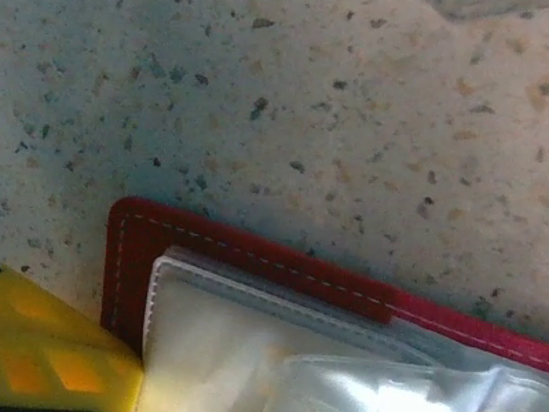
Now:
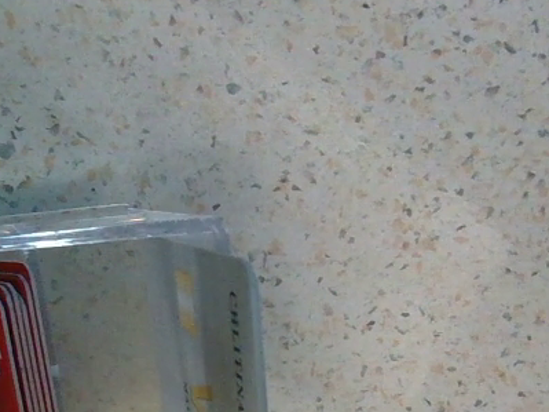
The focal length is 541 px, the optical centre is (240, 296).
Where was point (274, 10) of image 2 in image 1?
out of view
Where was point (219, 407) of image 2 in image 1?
moved
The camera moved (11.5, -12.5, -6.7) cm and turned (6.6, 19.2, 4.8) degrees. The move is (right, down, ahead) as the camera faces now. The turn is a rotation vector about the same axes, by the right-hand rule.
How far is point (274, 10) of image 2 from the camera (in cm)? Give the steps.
Same point in image 1: out of view, so can't triangulate
Estimated depth ≈ 14.1 cm
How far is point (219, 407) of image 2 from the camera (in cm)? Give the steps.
Same point in image 1: it moved, so can't triangulate
Estimated depth ≈ 9.2 cm
